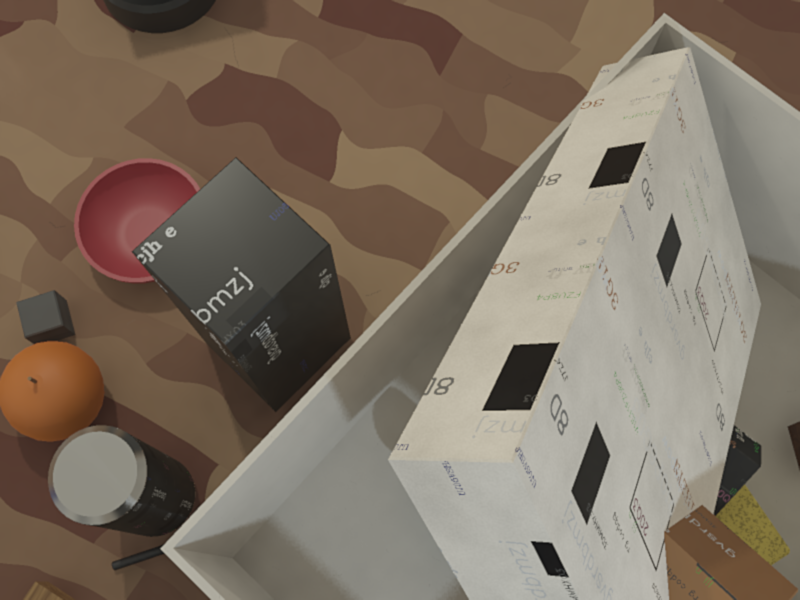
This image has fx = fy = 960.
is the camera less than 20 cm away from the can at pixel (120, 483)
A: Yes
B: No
B
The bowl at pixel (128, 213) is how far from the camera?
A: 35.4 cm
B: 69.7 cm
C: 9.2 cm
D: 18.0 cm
B
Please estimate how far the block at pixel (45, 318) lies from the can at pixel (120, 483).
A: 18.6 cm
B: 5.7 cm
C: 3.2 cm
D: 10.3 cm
A
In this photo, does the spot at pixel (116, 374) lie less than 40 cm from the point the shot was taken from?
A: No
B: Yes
A
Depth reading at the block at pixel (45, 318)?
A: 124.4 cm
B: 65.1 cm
B
